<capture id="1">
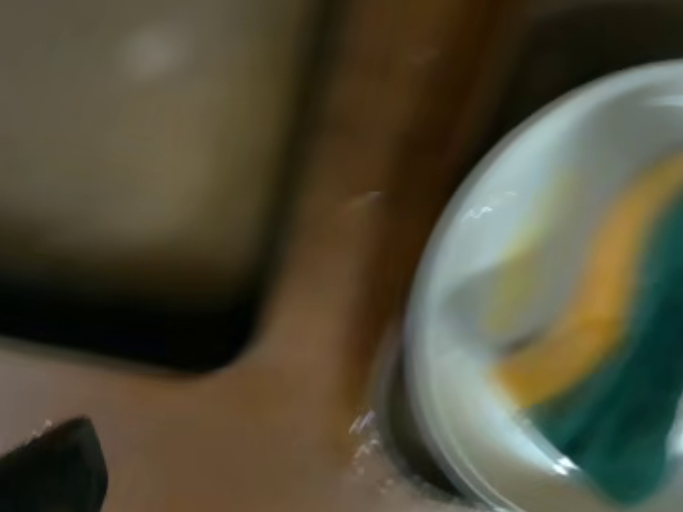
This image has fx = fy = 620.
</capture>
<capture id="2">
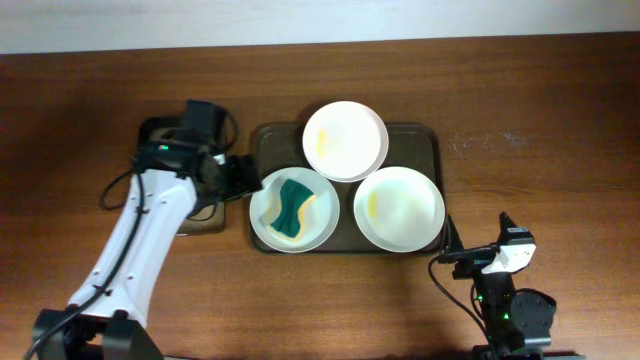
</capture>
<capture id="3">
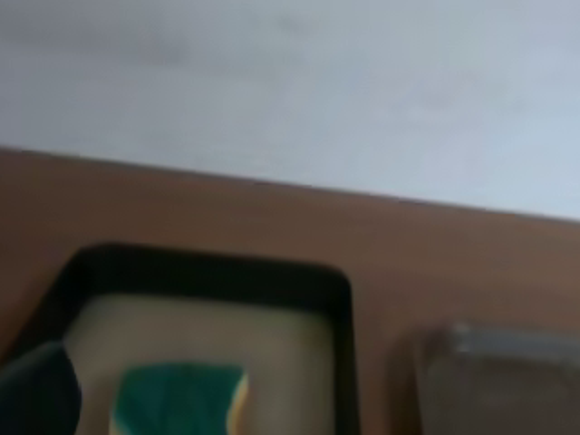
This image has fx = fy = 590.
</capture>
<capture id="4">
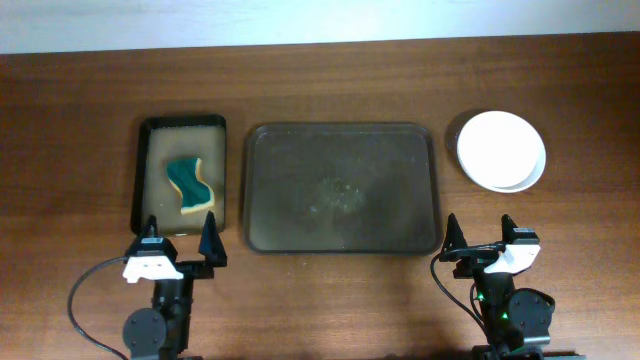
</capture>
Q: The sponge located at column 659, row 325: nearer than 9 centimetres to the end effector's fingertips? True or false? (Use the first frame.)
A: False
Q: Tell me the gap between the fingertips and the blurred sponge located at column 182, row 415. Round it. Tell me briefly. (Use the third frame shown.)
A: I'd put it at 24 centimetres.
